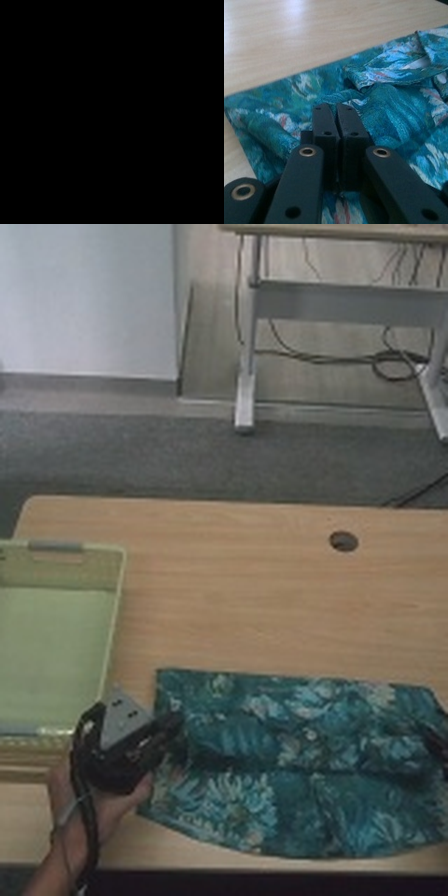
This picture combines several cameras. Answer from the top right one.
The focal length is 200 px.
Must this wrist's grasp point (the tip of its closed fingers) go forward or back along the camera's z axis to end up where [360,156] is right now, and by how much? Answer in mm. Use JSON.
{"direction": "back", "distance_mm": 33}

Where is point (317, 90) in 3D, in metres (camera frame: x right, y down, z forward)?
(-0.020, -0.024, 0.219)

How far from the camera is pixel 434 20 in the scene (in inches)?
16.64

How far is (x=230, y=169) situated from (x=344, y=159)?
11.4 centimetres

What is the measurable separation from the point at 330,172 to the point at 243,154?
0.110m

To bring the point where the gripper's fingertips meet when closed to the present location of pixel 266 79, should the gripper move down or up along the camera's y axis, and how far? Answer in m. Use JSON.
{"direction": "up", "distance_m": 0.045}

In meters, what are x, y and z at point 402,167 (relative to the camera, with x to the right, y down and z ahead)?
(0.021, 0.018, 0.067)

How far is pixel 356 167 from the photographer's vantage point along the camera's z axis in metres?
0.082

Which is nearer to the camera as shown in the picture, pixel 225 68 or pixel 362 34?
pixel 225 68

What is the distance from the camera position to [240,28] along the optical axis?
11.55 inches

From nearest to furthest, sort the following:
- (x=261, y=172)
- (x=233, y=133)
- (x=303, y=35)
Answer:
(x=261, y=172)
(x=233, y=133)
(x=303, y=35)

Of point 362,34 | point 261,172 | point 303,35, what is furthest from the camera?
point 362,34

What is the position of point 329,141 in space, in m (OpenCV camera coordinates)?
(-0.003, 0.012, 0.081)

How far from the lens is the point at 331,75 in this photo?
9.18 inches

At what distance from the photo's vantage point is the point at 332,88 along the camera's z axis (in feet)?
0.741

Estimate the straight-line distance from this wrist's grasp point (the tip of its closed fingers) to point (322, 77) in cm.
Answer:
12.4

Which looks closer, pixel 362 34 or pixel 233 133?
pixel 233 133

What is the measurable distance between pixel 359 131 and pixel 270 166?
100 millimetres

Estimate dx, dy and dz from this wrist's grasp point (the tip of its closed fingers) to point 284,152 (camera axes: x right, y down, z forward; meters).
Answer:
(-0.031, 0.019, 0.017)

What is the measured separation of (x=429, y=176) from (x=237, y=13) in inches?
14.16

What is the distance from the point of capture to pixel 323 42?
30.3cm

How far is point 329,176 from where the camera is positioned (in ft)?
0.267

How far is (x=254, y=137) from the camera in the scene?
16.6 centimetres

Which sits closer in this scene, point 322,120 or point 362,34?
point 322,120

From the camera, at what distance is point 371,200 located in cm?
7.1

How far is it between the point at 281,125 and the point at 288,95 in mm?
42

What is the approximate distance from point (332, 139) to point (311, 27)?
0.291m
